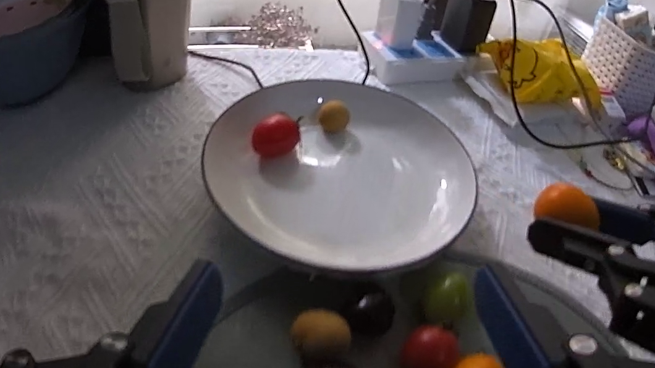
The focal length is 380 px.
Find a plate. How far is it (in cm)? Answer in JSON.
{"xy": [409, 165], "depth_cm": 27.7}
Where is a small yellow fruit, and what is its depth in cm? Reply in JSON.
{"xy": [333, 115], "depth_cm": 28.0}
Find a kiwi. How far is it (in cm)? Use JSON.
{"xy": [320, 332], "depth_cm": 15.8}
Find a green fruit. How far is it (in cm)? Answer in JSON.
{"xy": [447, 297], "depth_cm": 17.9}
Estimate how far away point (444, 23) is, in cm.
39.7
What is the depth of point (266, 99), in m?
0.28
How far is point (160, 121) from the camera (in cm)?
27.7
